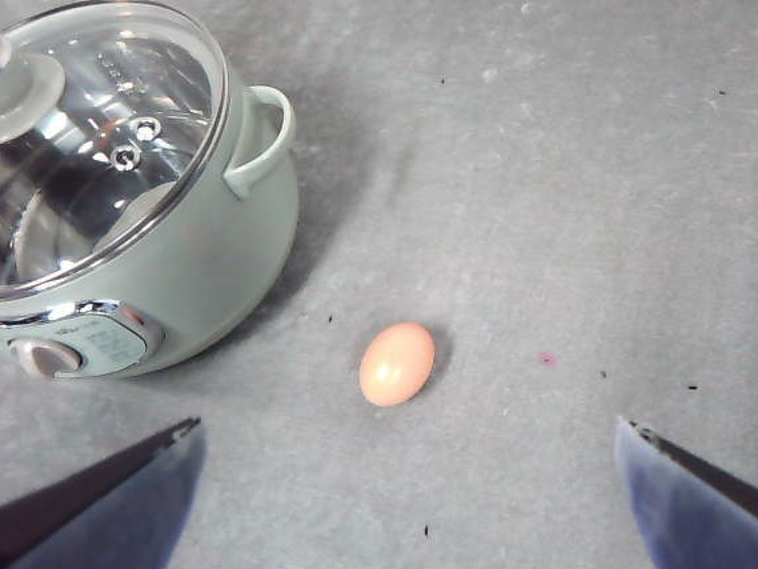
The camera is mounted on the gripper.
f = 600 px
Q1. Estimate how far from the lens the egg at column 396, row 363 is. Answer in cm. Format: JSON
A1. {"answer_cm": 37.6}

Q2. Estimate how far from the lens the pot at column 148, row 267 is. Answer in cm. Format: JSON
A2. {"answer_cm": 34.4}

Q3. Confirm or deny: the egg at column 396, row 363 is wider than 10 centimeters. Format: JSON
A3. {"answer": false}

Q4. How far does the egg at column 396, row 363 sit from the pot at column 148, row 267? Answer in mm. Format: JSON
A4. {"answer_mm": 154}

